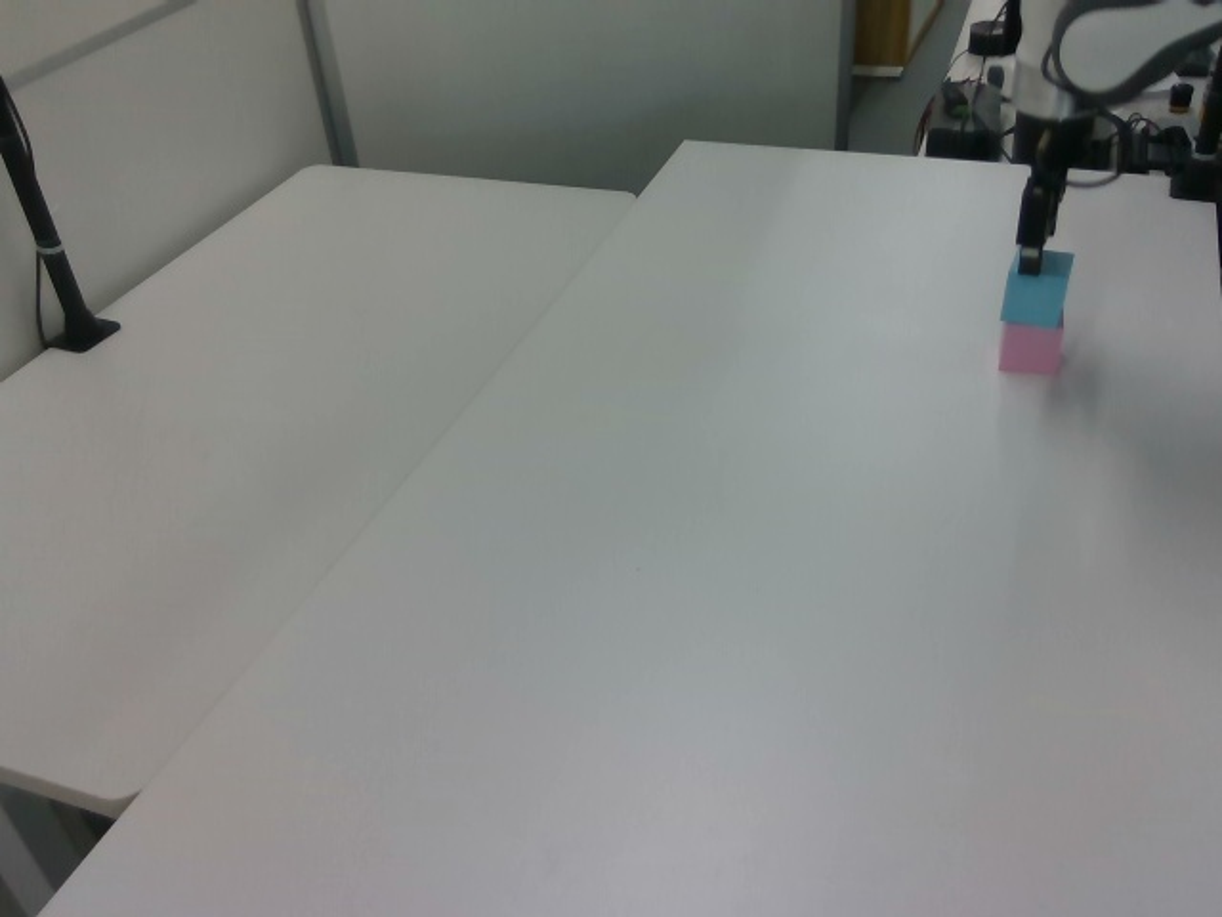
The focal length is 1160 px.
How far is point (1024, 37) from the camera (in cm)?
111.7
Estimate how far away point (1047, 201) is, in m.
1.16
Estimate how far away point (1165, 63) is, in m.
0.96
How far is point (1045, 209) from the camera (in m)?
1.16
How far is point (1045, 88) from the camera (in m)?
1.12
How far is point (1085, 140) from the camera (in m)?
1.16
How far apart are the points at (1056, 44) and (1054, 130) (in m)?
0.15
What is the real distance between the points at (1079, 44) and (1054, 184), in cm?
22.6
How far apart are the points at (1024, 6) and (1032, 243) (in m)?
0.23
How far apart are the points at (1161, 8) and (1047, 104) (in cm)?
19.1
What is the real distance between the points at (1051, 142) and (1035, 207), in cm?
6.4
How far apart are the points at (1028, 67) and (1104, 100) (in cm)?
13.3
